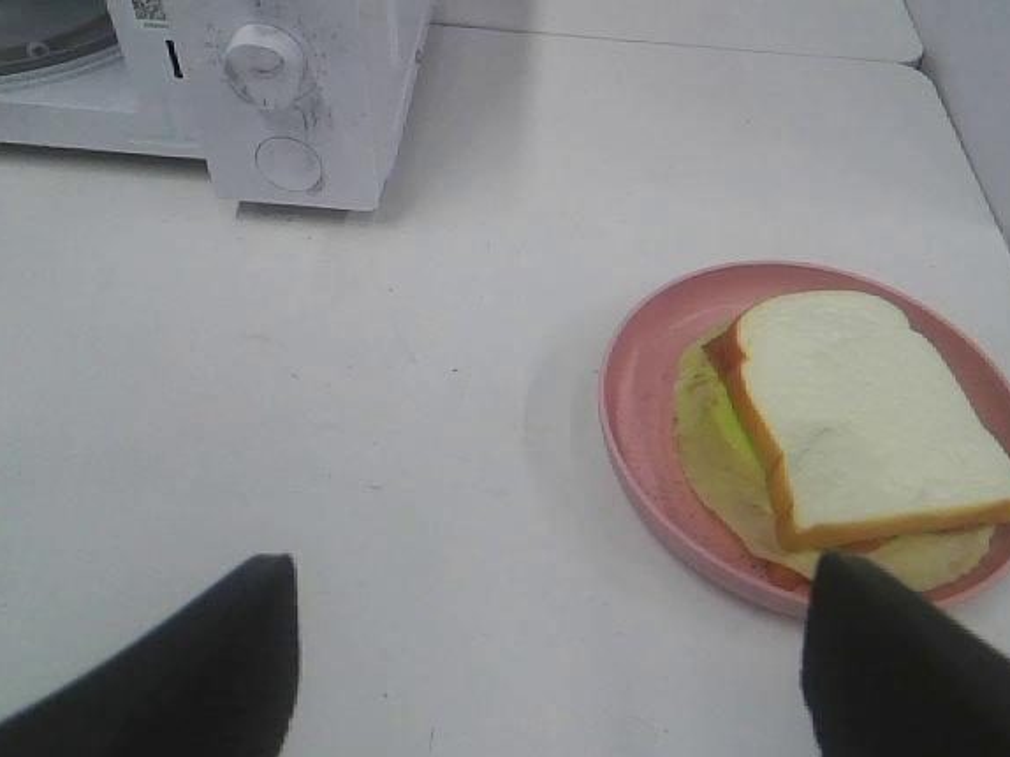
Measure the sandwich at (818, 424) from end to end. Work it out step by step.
Actual size: about 14.9 cm
Endpoints: (743, 313), (929, 589)
Size in pixels = sqrt((929 - 743)^2 + (589 - 313)^2) = 333 px
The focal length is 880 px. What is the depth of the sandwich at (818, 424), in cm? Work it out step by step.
Depth = focal length * actual size / size in pixels = 880 * 14.9 / 333 = 39.4 cm
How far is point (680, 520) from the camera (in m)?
0.399
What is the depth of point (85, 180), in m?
0.537
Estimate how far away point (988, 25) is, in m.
0.606
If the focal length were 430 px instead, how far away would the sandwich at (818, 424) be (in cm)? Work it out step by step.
Depth = focal length * actual size / size in pixels = 430 * 14.9 / 333 = 19.2 cm
